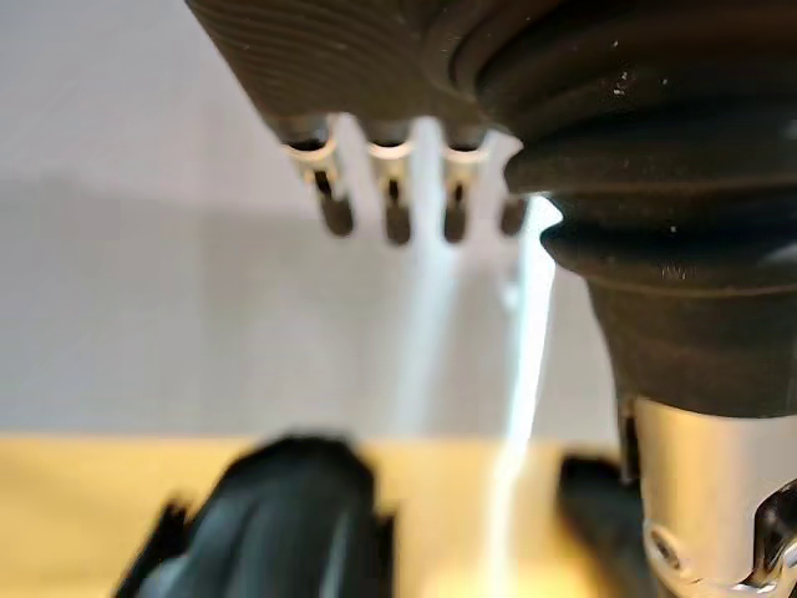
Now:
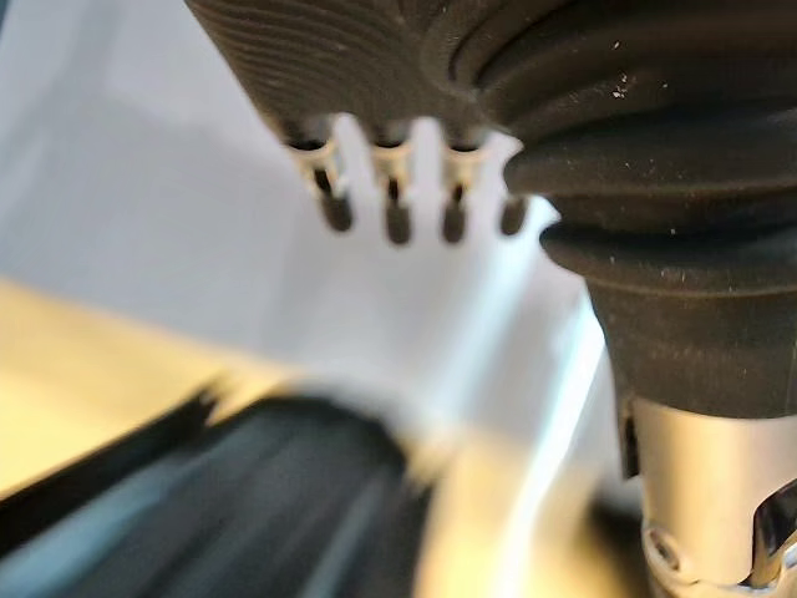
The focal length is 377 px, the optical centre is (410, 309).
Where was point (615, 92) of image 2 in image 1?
on the gripper
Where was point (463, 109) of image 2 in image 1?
on the gripper
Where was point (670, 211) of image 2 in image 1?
on the gripper
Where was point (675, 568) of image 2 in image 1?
on the gripper
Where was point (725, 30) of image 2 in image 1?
on the gripper
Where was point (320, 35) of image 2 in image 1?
on the gripper
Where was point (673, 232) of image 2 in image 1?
on the gripper
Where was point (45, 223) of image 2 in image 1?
out of view
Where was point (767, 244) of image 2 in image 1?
on the gripper
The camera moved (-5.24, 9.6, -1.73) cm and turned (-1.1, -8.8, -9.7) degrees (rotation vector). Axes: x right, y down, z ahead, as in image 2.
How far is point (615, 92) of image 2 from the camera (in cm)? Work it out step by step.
Match in image 1: it moves with the camera, so can't triangulate
Depth by eye: about 5.2 cm
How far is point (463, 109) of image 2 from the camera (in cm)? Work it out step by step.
Match in image 1: it moves with the camera, so can't triangulate
Depth by eye: about 8.6 cm
